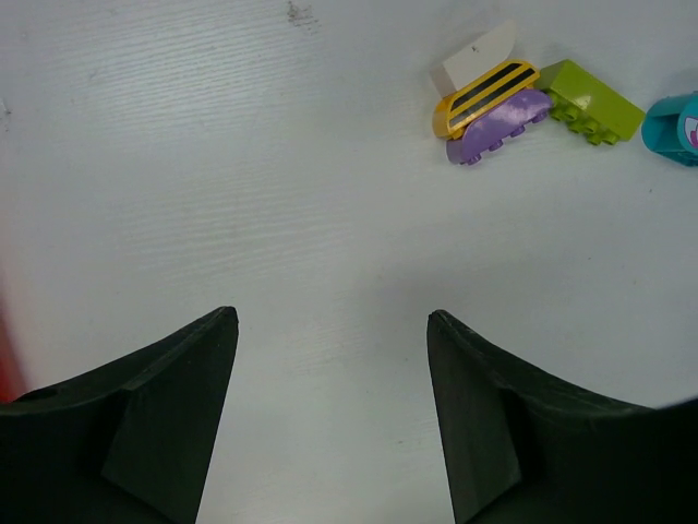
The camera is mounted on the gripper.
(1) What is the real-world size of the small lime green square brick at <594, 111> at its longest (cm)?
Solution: It measures roughly 6.9cm.
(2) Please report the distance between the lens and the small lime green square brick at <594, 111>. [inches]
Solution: I'd say 10.1in.
